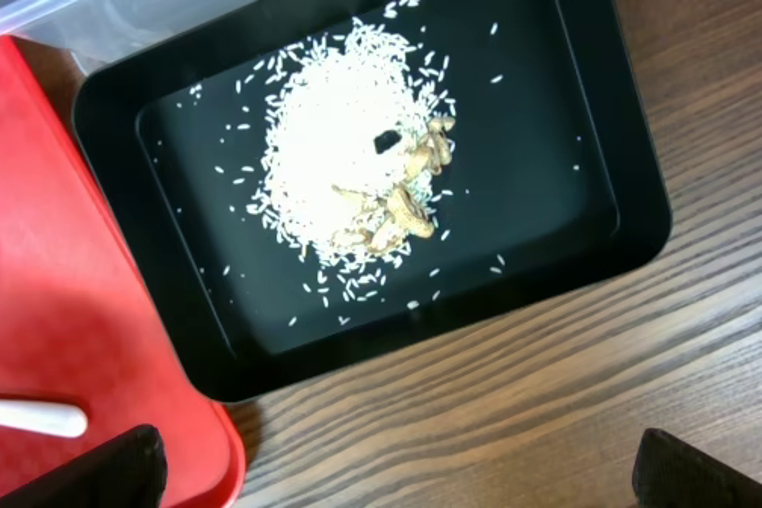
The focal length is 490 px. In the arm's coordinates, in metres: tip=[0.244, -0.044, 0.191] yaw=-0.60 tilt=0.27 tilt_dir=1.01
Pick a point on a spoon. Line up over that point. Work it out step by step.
Spoon: pixel (35, 416)
Where the gripper would land: (405, 277)
Offset right in the image: about -0.236 m
Offset up in the image: about -0.092 m
Image right, in the arm's axes = (cos(yaw), sin(yaw)) = (cos(-0.60), sin(-0.60)) = (0.825, -0.565)
Image up, in the arm's axes = (-sin(yaw), cos(yaw)) = (0.565, 0.825)
Move = offset right * image right + offset up * image up = -0.236 * (0.825, -0.565) + (-0.092) * (0.565, 0.825) = (-0.247, 0.057) m
New position = tip + move = (0.244, -0.044) + (-0.247, 0.057) = (-0.003, 0.013) m
Distance to move = sqrt((-0.247)^2 + 0.057^2) = 0.253 m
Already lined up (within 0.02 m)? 0.253 >= 0.02, so no
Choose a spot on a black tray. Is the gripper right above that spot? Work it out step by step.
Black tray: pixel (573, 219)
Where the gripper would land: (405, 277)
Offset right in the image: about 0.096 m
Offset up in the image: about 0.034 m
Image right, in the arm's axes = (cos(yaw), sin(yaw)) = (cos(-0.60), sin(-0.60)) = (0.825, -0.565)
Image up, in the arm's axes = (-sin(yaw), cos(yaw)) = (0.565, 0.825)
Move = offset right * image right + offset up * image up = 0.096 * (0.825, -0.565) + 0.034 * (0.565, 0.825) = (0.098, -0.026) m
New position = tip + move = (0.244, -0.044) + (0.098, -0.026) = (0.342, -0.070) m
Distance to move = sqrt(0.098^2 + (-0.026)^2) = 0.101 m
Lined up (within 0.02 m)? 0.101 >= 0.02, so no
